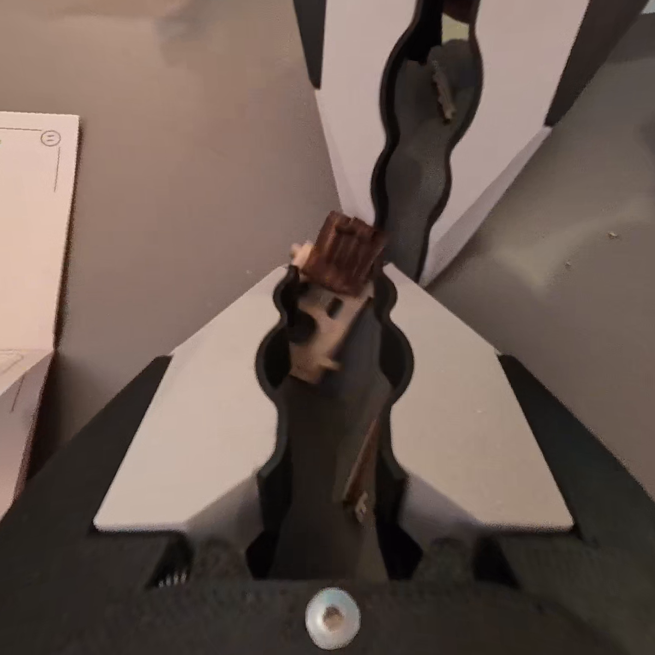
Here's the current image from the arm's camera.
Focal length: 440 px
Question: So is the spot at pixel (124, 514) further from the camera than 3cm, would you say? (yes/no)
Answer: yes

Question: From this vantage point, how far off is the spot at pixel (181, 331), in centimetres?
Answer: 15.1cm

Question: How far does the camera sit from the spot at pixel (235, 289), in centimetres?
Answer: 15.8cm

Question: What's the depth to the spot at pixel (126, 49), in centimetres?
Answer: 17.5cm

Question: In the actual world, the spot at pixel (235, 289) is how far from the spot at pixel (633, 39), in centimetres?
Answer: 26.6cm

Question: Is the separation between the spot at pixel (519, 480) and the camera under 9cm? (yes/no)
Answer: yes

